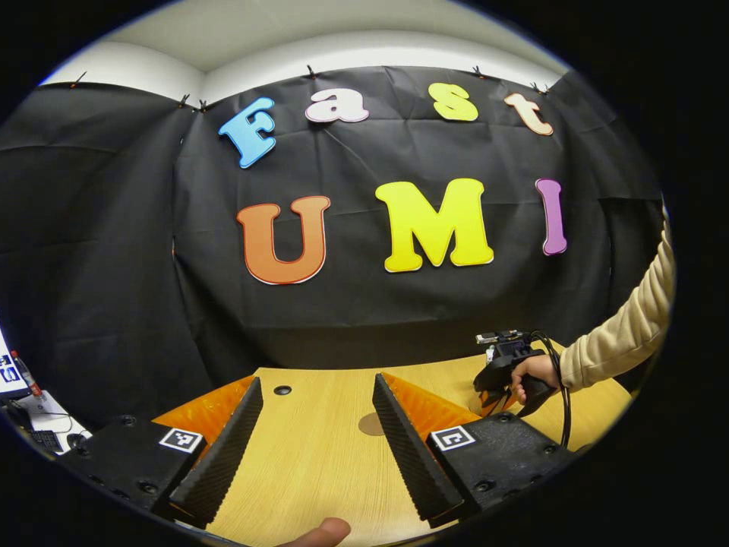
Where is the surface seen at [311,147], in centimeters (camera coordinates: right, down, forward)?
(-16.1, -49.0, 71.4)

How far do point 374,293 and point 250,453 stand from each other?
58.0 centimetres

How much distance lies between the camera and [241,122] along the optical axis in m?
0.68

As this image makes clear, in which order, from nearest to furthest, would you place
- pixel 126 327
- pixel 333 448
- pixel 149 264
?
pixel 333 448 < pixel 126 327 < pixel 149 264

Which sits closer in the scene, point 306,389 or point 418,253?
point 306,389

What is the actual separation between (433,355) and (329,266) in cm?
46.3

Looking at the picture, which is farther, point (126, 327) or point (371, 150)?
point (371, 150)

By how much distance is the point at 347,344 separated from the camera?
0.71 metres

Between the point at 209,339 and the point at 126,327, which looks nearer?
the point at 126,327

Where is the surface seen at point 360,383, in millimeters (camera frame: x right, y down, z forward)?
(-1, 361, 643)

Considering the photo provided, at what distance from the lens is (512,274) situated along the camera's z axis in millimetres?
719

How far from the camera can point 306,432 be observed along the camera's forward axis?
16.61 inches

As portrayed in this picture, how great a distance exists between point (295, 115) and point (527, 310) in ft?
3.83

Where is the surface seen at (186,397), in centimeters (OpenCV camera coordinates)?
(-60.9, 51.2, 58.1)

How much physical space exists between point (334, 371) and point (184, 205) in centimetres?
82.8

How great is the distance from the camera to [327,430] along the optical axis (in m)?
0.43

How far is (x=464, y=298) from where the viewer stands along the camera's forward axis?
71.3 centimetres

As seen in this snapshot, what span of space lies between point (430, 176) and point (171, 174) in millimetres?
913

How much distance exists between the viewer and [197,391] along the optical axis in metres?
0.63

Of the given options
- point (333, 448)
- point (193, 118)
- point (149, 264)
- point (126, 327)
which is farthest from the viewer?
point (193, 118)

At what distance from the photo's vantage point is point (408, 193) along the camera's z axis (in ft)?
2.31

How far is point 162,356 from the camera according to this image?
21.18 inches

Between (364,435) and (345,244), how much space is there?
58.1 cm
